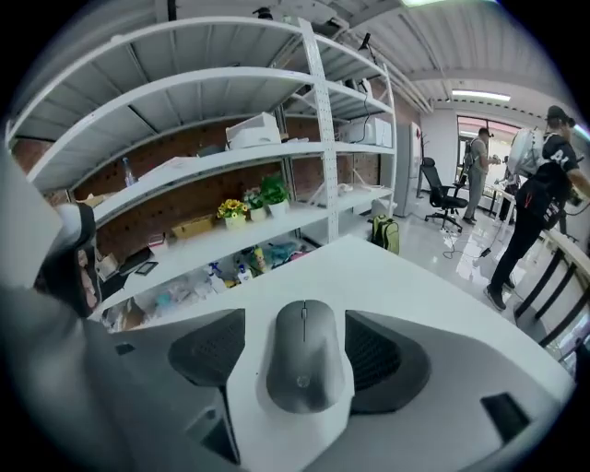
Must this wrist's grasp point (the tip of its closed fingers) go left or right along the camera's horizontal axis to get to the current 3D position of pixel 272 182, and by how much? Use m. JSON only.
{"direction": "left", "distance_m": 0.118}

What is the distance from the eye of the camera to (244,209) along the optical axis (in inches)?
31.98

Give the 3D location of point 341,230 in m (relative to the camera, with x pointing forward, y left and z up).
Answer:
(1.547, -0.549, 0.135)

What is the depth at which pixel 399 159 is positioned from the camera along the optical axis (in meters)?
1.648

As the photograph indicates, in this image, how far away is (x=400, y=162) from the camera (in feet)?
5.461

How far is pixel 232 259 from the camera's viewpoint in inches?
51.90

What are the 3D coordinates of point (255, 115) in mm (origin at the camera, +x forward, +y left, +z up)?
(945, 324, 1089)

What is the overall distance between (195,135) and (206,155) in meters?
0.606

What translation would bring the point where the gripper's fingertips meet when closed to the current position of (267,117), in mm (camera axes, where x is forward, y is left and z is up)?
(451, 121, 674)

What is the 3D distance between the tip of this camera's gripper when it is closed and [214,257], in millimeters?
710

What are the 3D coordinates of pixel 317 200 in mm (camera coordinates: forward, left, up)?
(1091, -194, 333)

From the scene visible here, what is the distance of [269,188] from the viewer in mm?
791

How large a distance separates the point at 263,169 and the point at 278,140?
2.163 feet

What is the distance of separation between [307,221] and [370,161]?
1.953 m

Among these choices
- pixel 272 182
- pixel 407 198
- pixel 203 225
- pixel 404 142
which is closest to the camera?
pixel 272 182

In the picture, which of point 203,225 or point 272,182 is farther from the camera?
point 203,225

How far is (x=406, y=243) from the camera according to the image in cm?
144.2

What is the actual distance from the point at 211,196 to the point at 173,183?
331 mm

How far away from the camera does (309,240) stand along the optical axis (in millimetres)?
1552

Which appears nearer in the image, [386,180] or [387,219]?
[387,219]

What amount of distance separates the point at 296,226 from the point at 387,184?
6.959 feet

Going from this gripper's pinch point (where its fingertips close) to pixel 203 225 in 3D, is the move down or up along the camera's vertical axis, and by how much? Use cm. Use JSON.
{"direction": "up", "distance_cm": 17.4}

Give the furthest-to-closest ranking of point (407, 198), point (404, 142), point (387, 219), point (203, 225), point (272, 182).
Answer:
point (407, 198), point (404, 142), point (387, 219), point (203, 225), point (272, 182)

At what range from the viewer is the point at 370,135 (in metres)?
0.959

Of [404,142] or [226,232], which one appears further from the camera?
[404,142]

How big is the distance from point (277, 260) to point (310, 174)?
102.1cm

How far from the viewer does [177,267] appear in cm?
60.3
